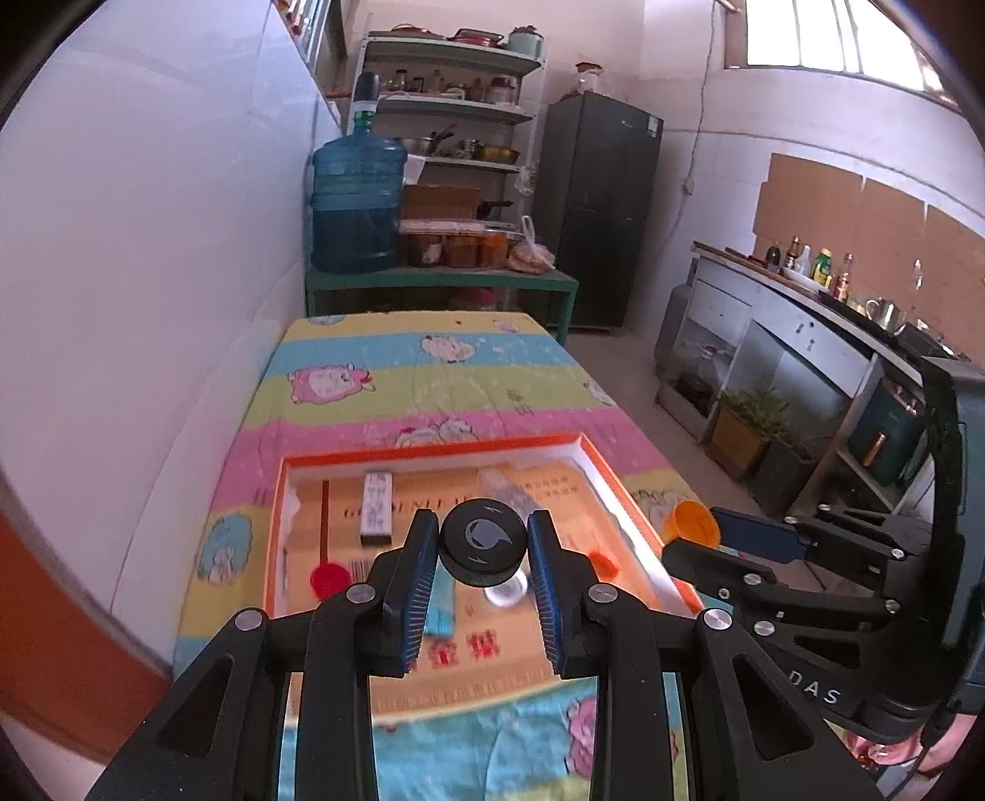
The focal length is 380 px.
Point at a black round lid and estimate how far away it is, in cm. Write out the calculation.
Pixel: (484, 538)
Edge pixels: (465, 583), (499, 501)
Size in the image = sqrt((499 - 465)**2 + (583 - 501)**2) = 89 px
Actual size ~ 3.0 cm
Depth = focal length * actual size / size in the image = 380 * 3.0 / 89 = 12.8 cm
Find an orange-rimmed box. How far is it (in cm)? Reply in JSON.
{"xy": [494, 657], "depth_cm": 22.1}
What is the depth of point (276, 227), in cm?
55.1
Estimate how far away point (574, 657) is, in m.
0.063
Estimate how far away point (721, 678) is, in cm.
4.6
